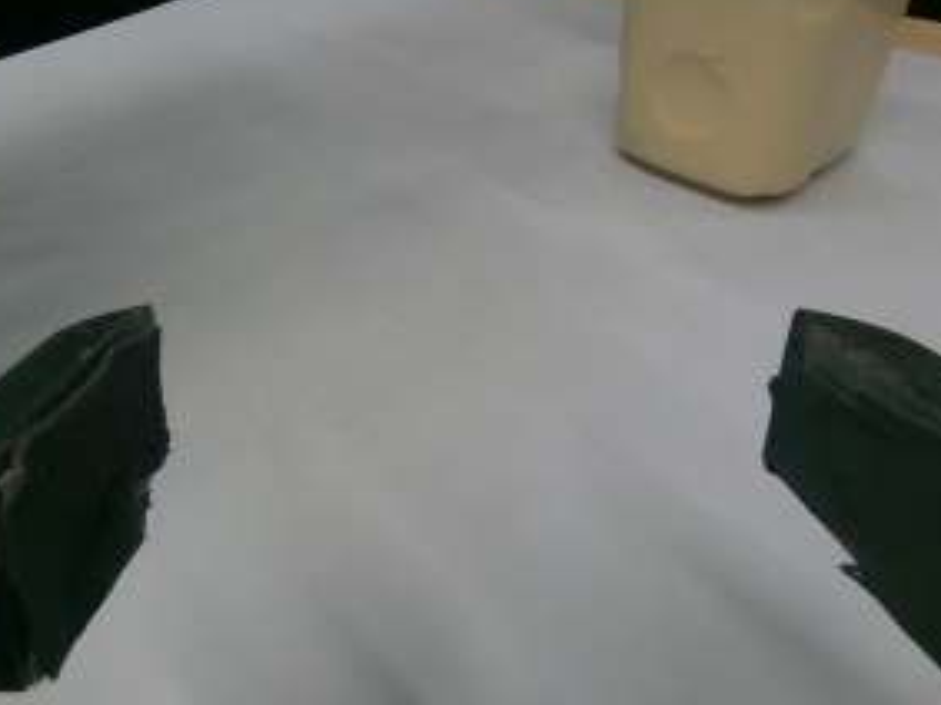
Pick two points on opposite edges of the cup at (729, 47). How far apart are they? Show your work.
True span ≈ 9.8 cm
Endpoints: (623, 43), (889, 55)
Span in the image = √((889 - 623)² + (55 - 43)²) = 266 px
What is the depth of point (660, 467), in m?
0.20
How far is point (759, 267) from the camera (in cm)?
25.8
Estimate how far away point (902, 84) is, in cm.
34.1
